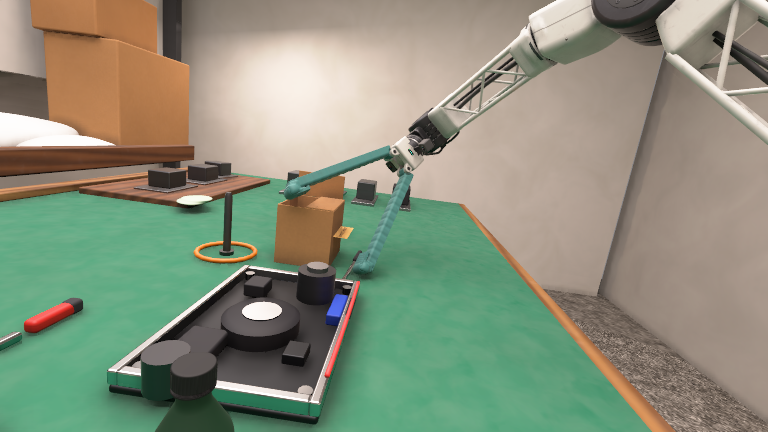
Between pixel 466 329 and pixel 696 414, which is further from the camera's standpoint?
pixel 696 414

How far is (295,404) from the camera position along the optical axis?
356 millimetres

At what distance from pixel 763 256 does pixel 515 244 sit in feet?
4.74

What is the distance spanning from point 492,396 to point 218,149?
306.1 cm

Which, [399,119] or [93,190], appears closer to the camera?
[93,190]

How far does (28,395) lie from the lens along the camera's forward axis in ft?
1.16

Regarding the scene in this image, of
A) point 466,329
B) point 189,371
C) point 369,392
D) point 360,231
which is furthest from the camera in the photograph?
point 360,231

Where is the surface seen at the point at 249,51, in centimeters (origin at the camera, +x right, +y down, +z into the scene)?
(-105.9, -129.5, 280.9)

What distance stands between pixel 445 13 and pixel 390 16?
41.2cm

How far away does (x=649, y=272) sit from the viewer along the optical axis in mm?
2576

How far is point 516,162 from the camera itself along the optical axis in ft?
9.38

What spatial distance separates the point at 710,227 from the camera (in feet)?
6.99

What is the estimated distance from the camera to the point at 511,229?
9.748ft

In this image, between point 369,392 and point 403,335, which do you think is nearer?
point 369,392

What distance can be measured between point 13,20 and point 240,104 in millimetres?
1393

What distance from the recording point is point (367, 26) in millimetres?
2721

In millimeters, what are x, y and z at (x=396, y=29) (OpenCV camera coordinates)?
(95, -1418, 2713)

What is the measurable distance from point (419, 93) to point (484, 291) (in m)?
2.32

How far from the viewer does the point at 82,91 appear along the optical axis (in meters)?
1.64

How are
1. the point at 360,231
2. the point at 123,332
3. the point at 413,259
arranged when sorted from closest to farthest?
the point at 123,332, the point at 413,259, the point at 360,231

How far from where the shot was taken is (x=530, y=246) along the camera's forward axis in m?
2.99

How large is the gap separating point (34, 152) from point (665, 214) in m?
3.38

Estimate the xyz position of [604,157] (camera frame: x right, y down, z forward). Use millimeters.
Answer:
(1737, -461, 2811)
